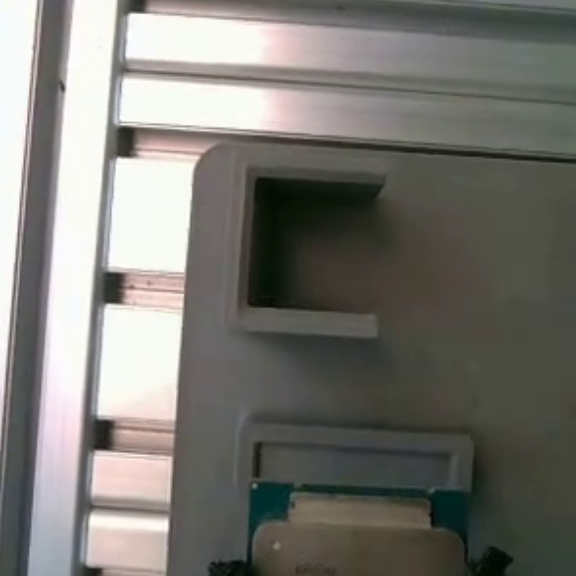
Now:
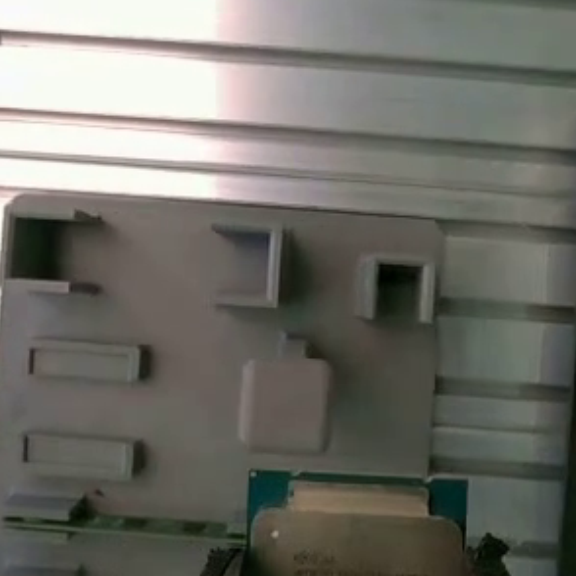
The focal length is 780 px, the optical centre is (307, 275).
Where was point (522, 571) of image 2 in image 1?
out of view
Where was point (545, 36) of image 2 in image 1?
out of view
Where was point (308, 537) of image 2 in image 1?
moved
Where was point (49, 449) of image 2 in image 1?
out of view
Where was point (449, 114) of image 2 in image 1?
out of view
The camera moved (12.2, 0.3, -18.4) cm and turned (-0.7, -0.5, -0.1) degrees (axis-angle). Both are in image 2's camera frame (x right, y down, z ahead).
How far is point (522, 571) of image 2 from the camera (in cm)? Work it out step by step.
Same point in image 1: out of view, so can't triangulate
Estimated depth: about 38.8 cm
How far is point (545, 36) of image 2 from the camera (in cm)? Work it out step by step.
Same point in image 1: out of view, so can't triangulate
Estimated depth: about 39.1 cm
